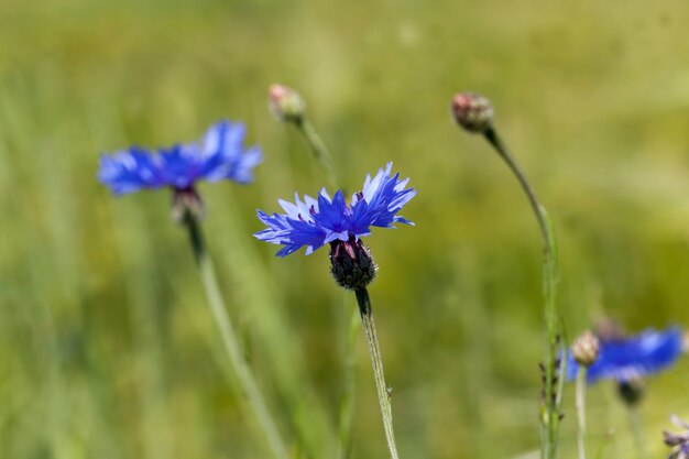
(1) What's the brownish bud scale at x=351, y=263's width?
Solution: About 12 millimeters
(2) Give your best guess for how wide the unopened green bud at x=472, y=111 is.
Solution: About 9 millimeters
